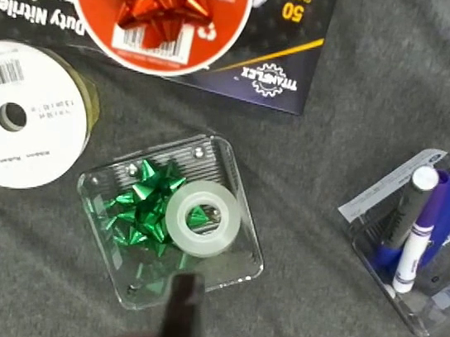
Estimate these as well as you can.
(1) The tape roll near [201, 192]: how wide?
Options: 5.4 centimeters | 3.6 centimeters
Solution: 5.4 centimeters
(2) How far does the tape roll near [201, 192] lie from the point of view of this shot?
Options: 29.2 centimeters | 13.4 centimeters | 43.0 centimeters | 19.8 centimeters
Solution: 43.0 centimeters
